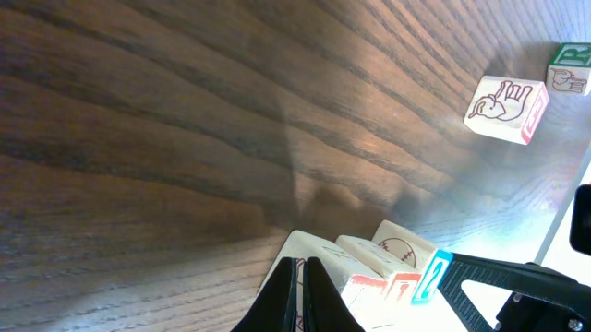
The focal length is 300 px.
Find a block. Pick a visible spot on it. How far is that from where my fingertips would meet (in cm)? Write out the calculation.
Where the fingertips would meet: at (295, 272), depth: about 9.5 cm
Block: at (510, 100), depth: about 16.4 cm
Ahead = object depth - fingertip depth = 16.4 - 9.5 = 6.9 cm
Right of the fingertips: about 11.8 cm
Down from the fingertips: about -7.0 cm
Total distance = sqrt(ahead^2 + right^2 + down^2) = sqrt(6.9^2 + 11.8^2 + (-7.0)^2) = 15.4 cm
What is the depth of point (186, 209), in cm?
8.3
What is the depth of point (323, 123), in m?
0.106
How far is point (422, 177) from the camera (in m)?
0.173
